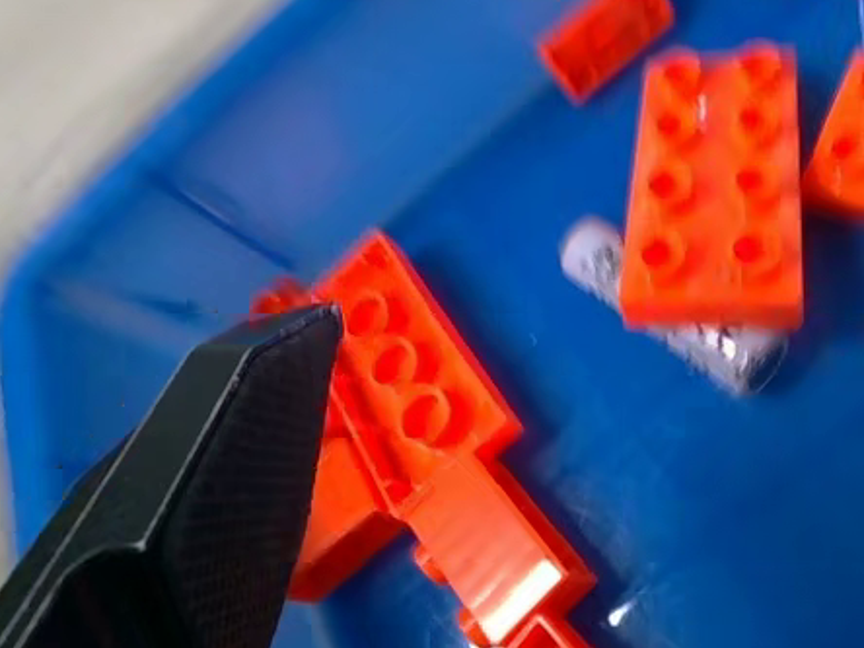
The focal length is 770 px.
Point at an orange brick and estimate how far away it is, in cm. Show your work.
Position in the image: (713, 242)
Endpoints: (631, 186), (796, 186)
Size in pixels = 796 - 631 = 165 px
Physical size: about 3.1 cm
Distance = focal length * physical size / size in pixels = 770 * 3.1 / 165 = 14.5 cm
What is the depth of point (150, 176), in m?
0.17
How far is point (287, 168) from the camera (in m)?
0.19
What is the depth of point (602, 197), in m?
0.18
